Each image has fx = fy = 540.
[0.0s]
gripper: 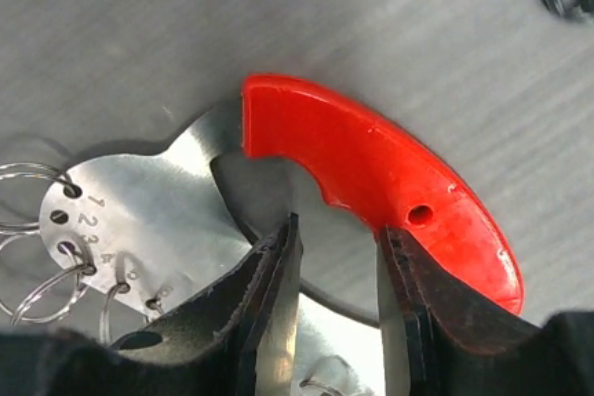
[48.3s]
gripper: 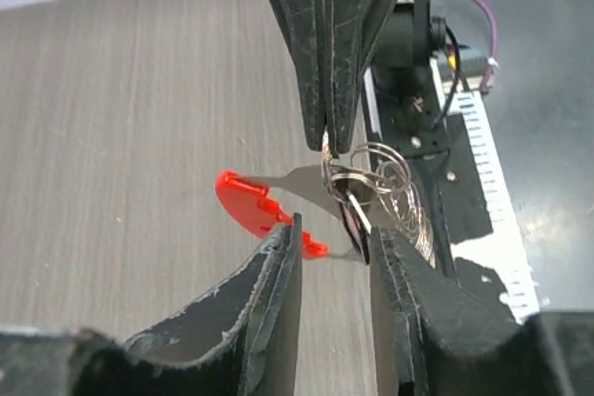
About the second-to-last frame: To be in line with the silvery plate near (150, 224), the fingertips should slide 4.9 centimeters left.
